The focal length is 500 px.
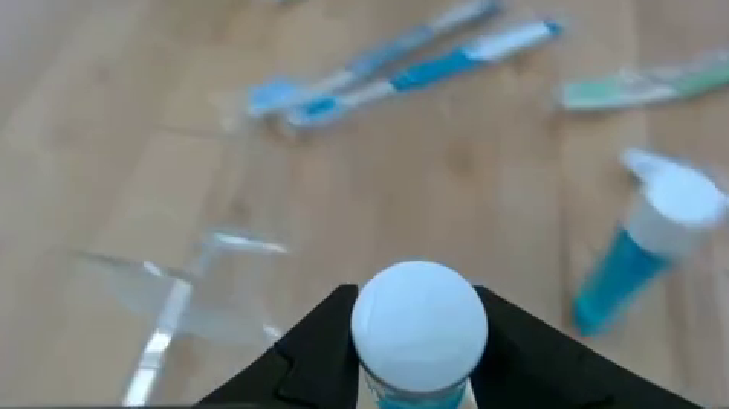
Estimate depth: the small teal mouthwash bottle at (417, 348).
About 8 cm.
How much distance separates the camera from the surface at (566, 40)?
About 32 cm.
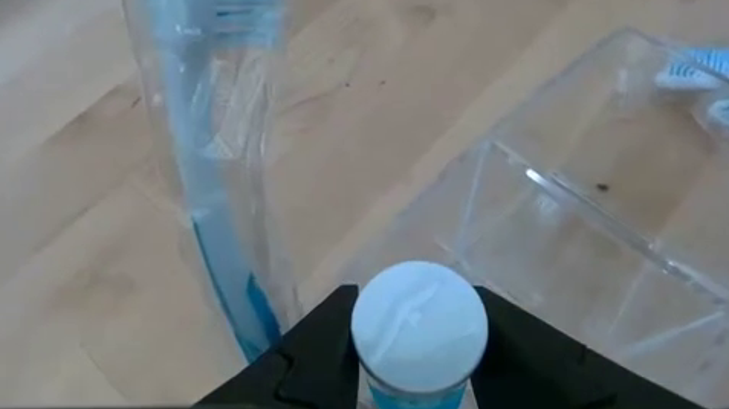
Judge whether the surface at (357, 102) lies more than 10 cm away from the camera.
Yes.
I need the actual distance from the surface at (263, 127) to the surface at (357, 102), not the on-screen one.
About 4 cm.
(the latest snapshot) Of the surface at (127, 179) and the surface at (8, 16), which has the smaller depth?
The surface at (127, 179).
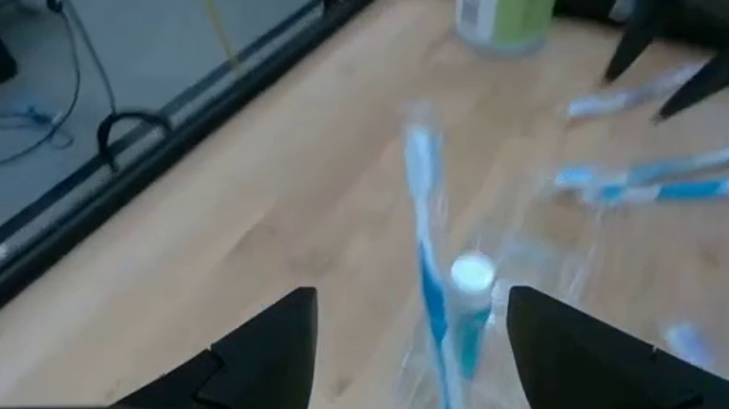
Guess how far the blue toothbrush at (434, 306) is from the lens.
About 26 cm.
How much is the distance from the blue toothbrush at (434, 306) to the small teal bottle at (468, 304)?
About 2 cm.
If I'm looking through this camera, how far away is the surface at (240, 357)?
About 7 cm.
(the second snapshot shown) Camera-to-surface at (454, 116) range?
About 21 cm.
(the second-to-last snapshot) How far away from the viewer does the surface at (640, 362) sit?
About 17 cm.
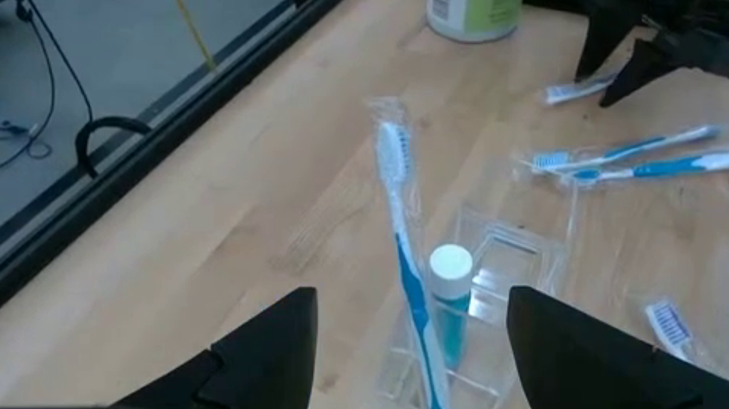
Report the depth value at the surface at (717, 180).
About 41 cm.
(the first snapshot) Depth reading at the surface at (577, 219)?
About 25 cm.
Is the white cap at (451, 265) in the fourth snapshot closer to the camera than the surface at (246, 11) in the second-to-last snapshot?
Yes.
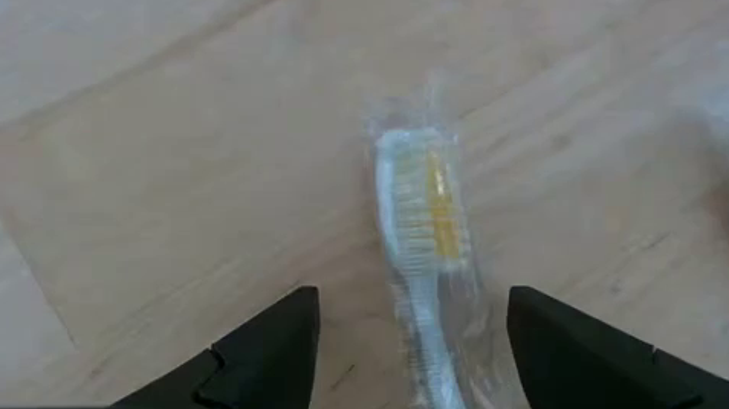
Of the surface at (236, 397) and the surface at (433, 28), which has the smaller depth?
The surface at (236, 397).
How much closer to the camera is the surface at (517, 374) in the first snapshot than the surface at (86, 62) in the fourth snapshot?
211 cm.
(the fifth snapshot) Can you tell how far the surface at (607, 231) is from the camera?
About 12 cm.
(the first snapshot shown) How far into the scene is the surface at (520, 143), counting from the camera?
About 28 cm.
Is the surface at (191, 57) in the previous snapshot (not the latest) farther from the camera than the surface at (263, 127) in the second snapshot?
Yes.
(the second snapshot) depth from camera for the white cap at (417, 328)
About 8 cm.
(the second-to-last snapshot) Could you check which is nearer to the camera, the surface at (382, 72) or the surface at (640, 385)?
The surface at (640, 385).
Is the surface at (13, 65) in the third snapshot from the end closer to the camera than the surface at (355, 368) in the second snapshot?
No.
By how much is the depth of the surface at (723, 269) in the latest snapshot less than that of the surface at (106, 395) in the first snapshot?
10 cm.
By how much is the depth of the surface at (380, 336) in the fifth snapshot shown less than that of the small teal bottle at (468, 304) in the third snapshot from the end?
15 cm.
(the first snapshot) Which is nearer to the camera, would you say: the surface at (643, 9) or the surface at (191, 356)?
The surface at (191, 356).
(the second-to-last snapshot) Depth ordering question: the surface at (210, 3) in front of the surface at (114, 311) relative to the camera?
No.
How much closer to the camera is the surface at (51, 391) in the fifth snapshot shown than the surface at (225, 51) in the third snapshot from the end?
207 cm.
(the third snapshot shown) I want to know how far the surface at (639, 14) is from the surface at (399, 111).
About 22 cm.
